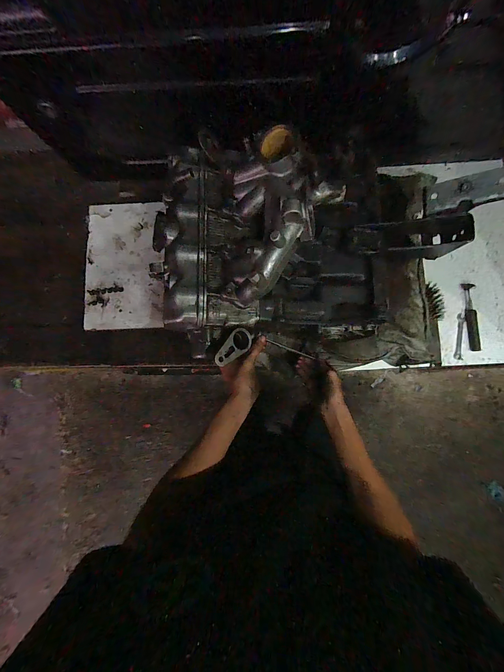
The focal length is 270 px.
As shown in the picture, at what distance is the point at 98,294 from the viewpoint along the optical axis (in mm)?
697

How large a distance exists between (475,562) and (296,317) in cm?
152.6

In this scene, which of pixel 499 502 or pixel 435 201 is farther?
pixel 499 502

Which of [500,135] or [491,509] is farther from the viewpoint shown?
[491,509]

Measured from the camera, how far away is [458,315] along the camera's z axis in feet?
2.228

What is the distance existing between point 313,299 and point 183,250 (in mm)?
240

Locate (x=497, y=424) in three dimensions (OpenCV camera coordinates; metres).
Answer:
(1.095, 0.393, 1.183)

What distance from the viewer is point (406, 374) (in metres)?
1.254

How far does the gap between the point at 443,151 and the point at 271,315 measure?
2.469 ft

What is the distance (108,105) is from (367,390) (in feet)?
4.535

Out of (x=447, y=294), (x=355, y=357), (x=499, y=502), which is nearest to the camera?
(x=355, y=357)

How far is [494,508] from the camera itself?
1136 millimetres

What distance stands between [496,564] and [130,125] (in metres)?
2.086

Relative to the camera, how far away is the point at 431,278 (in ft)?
2.322

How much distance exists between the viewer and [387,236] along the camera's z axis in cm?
44.5

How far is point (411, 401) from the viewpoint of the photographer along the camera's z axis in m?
1.251

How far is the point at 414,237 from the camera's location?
0.487 metres

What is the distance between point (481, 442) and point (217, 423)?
135.5 centimetres

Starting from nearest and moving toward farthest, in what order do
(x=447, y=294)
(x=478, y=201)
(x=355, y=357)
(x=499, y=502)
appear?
1. (x=478, y=201)
2. (x=355, y=357)
3. (x=447, y=294)
4. (x=499, y=502)

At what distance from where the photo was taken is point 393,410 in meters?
1.255

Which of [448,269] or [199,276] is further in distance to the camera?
[448,269]

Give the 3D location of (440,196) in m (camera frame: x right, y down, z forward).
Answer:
(0.295, -0.219, 0.416)

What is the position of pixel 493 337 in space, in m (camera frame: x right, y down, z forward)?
(0.603, 0.004, 0.662)
